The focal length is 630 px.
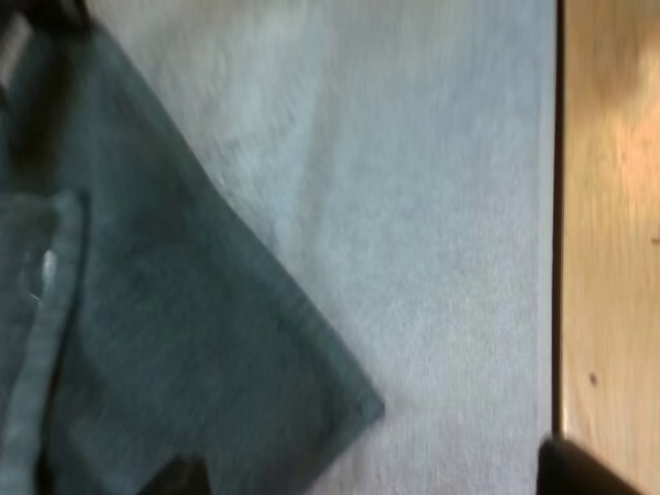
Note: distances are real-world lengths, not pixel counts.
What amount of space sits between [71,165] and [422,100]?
19.9cm

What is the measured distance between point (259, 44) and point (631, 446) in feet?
0.96

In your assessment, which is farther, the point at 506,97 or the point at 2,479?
the point at 506,97

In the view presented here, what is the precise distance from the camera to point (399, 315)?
0.32m

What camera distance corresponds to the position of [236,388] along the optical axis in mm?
307

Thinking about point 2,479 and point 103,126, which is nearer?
point 2,479

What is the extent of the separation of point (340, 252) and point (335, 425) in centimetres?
8.8

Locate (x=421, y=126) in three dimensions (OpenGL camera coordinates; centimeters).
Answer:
(4.4, 7.5, -35.5)

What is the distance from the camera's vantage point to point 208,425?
11.79 inches

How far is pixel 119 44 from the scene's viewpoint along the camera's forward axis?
37.6 cm

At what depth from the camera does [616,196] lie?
33.6cm

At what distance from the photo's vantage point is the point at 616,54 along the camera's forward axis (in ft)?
1.21

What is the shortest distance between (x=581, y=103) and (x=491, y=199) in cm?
8.1

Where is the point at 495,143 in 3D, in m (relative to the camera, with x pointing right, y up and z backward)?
(0.084, 0.064, -0.349)

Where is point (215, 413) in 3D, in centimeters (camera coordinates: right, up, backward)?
(-6.2, -7.4, -30.3)

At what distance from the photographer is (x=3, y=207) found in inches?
11.68

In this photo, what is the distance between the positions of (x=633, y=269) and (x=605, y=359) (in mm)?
50

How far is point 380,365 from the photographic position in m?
0.31

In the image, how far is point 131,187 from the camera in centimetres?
34.3

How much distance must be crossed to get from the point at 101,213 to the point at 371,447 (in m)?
0.19
